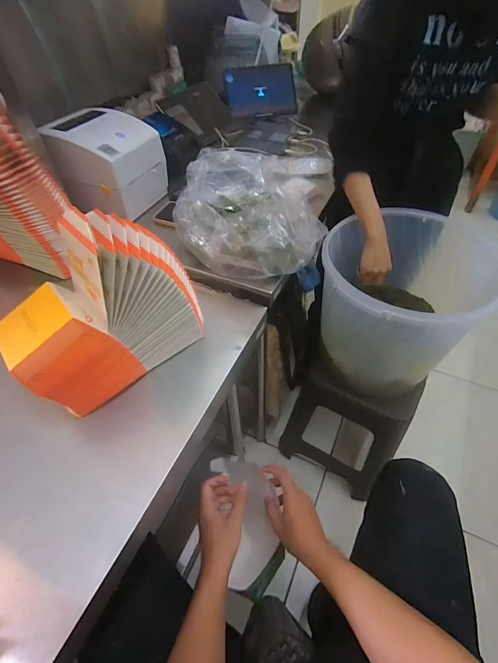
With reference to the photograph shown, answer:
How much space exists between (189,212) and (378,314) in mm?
410

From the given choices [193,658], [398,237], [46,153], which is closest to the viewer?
[193,658]

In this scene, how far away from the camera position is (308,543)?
50.1 centimetres

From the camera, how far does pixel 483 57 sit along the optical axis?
0.61 meters

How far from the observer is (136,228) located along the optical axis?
39.9 cm

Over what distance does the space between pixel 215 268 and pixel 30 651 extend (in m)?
0.55

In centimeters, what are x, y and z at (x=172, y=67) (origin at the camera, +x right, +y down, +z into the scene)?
(-28.0, -97.2, 119.2)

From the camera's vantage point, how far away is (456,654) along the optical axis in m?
0.34

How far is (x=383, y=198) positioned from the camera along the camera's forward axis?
74.7 cm

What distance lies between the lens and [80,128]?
659mm

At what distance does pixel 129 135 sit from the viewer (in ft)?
2.22

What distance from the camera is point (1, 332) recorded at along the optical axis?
393mm

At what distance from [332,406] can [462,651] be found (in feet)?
1.82

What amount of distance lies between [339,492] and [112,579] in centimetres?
92.6

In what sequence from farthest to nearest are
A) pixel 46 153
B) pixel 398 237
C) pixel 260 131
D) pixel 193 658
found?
pixel 260 131 → pixel 398 237 → pixel 46 153 → pixel 193 658

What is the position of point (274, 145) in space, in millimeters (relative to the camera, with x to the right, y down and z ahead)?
(84, -614, 1072)

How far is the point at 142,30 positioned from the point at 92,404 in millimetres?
1489

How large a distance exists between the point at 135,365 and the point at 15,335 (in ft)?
0.49

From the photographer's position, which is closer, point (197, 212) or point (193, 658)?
point (193, 658)

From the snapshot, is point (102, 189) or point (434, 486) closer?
point (434, 486)

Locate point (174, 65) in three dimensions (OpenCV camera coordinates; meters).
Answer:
(-0.274, -0.977, 1.193)

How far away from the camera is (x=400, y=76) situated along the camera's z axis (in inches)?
23.94

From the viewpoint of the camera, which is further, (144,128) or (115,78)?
(115,78)
